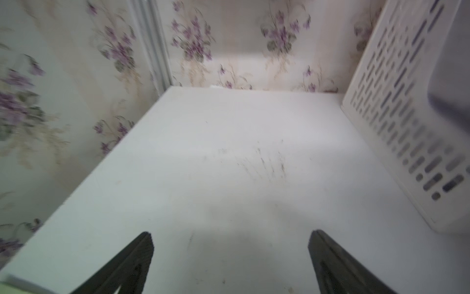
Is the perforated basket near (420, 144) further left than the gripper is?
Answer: No.
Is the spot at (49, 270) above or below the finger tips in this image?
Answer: Below.
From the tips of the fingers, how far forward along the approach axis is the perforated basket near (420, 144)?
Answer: 5 inches.
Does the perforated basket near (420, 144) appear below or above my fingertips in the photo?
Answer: Above.
